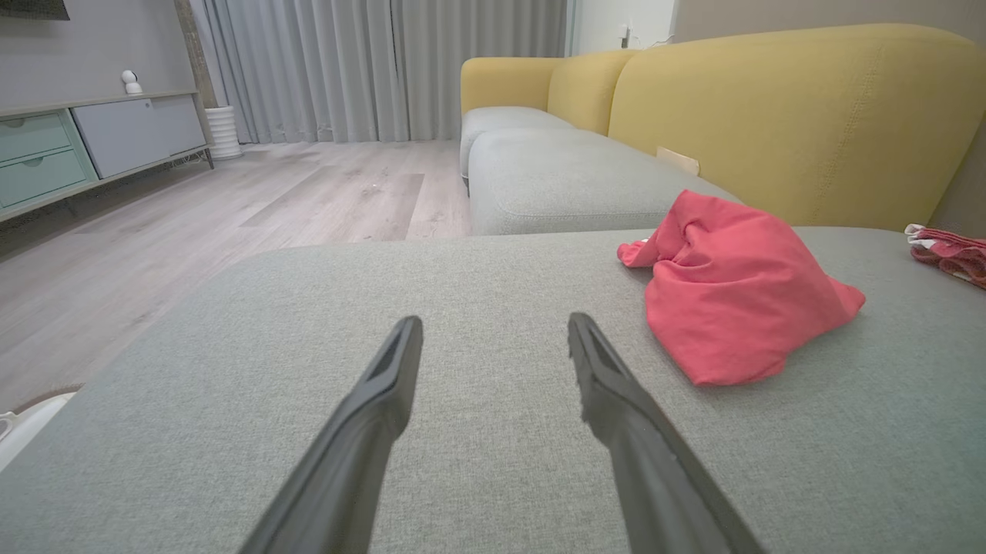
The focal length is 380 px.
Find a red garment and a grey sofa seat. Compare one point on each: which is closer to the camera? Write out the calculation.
Red garment: pixel (744, 298), depth ≈ 25.5 cm
Grey sofa seat: pixel (559, 181), depth ≈ 81.0 cm
Depths: 25.5 < 81.0
Closer to the camera: red garment
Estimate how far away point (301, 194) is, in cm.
203.2
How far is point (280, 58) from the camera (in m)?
3.26
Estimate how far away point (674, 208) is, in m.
0.33
